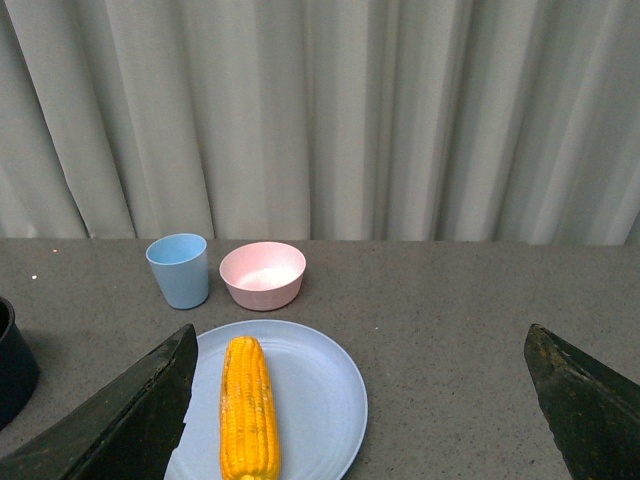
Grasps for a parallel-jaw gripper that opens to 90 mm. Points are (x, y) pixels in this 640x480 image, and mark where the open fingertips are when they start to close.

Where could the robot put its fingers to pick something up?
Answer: [[151, 287], [216, 269]]

